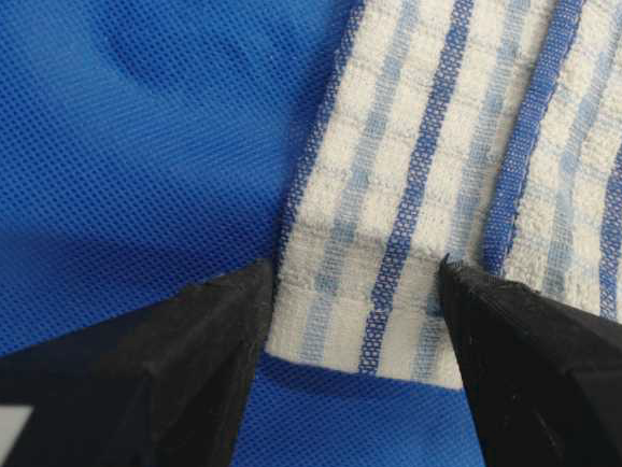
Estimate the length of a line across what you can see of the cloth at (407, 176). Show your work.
Real size ≈ 4.7 cm
Endpoints: (305, 152), (490, 197)
Size in pixels = sqrt((490 - 305)^2 + (197 - 152)^2) = 190 px
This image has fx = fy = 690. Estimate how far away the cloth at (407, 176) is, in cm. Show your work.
Depth = focal length * real size / size in pixels = 690 * 4.7 / 190 = 17.1 cm
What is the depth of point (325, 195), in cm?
16.0
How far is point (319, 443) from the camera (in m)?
0.168
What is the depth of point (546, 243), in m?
0.169
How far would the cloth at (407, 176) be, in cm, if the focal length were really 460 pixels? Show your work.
Depth = focal length * real size / size in pixels = 460 * 4.7 / 190 = 11.4 cm
